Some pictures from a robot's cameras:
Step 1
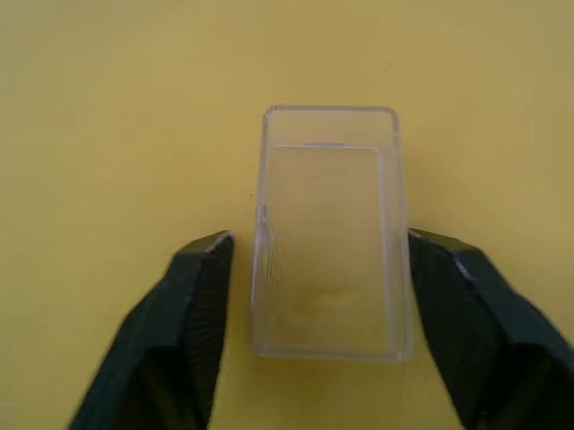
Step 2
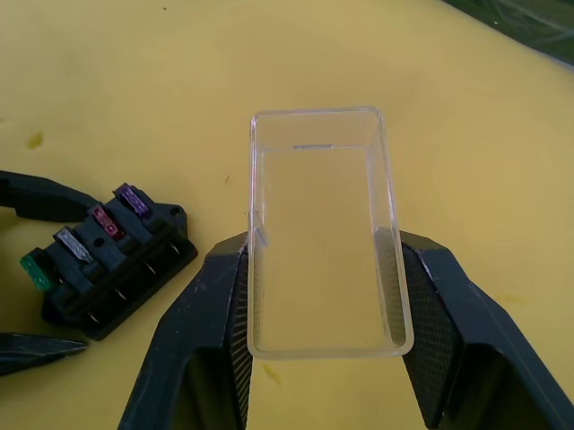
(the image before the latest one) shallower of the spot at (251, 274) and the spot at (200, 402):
the spot at (200, 402)
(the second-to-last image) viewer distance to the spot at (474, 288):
2.6 in
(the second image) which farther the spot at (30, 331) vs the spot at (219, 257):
the spot at (30, 331)
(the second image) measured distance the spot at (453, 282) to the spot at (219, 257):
1.9 in
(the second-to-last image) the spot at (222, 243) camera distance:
3.6 in
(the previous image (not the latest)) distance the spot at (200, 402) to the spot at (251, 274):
1.6 in
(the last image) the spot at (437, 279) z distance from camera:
2.7 in
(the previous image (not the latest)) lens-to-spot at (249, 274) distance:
4.0 in
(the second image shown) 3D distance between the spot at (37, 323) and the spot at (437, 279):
7.4 in
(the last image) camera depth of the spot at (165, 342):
2.4 in
